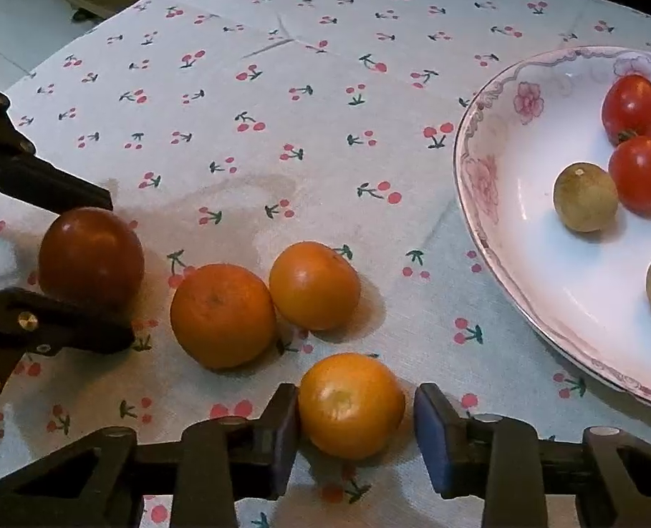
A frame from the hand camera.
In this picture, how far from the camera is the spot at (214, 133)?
249 millimeters.
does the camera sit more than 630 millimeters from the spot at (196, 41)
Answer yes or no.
No.
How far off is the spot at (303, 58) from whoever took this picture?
275 millimeters.
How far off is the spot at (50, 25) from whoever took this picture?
898 millimeters.
